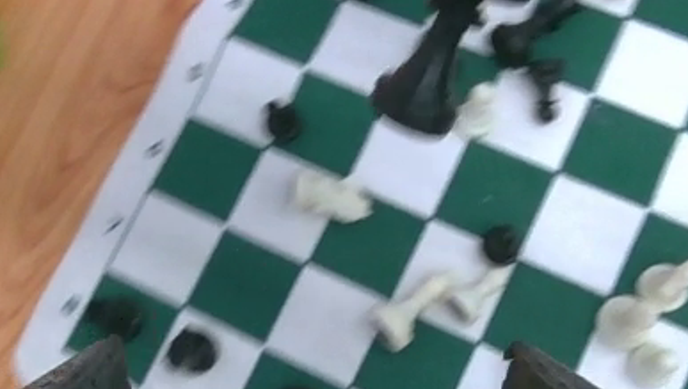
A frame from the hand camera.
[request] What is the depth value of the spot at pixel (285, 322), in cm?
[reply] Approximately 29.9cm.
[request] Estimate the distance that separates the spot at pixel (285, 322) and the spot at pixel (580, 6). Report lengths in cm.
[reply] Approximately 17.4cm.
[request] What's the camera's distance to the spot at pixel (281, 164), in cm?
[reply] Approximately 31.9cm.
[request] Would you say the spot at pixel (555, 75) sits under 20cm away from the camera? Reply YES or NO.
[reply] NO.
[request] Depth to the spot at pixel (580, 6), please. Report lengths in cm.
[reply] Approximately 32.2cm.
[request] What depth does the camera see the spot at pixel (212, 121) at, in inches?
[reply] Approximately 12.9in.
